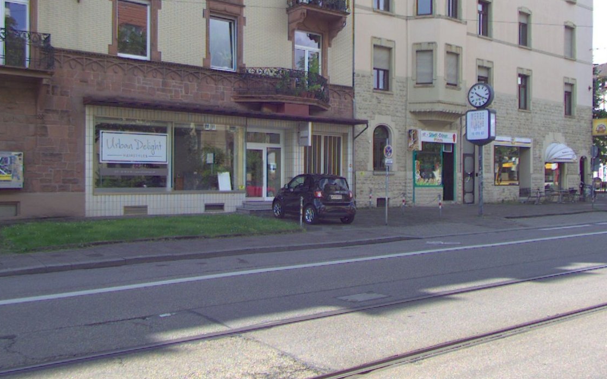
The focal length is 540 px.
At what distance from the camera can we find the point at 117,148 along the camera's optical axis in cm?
1700

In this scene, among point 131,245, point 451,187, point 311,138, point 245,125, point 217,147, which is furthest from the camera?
point 451,187

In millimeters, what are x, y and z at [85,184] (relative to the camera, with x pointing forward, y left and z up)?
(16373, 6909, 147)

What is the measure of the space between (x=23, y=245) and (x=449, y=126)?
868 inches

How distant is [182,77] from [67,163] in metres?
4.91

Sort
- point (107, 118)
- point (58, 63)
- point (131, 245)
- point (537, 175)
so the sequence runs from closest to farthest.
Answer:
point (131, 245) < point (58, 63) < point (107, 118) < point (537, 175)

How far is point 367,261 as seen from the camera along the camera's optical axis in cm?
978

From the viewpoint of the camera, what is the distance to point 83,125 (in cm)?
1627

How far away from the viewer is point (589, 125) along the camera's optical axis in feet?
120

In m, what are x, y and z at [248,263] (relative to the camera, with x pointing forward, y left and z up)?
(9.23, 0.96, -1.22)

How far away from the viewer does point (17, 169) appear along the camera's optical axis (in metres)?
14.8

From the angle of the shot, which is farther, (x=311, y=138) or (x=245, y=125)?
(x=311, y=138)

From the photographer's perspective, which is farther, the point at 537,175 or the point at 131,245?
the point at 537,175

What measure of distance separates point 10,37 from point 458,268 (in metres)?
18.8

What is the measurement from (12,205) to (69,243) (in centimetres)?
602

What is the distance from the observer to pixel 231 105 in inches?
733

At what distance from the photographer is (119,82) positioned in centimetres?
1699

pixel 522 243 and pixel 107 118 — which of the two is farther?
pixel 107 118

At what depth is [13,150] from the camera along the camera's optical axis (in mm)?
14787

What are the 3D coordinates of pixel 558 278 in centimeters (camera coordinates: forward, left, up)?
(827, -371, -124)

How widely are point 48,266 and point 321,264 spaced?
15.4 ft

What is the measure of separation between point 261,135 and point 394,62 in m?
7.11

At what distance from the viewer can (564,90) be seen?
116ft
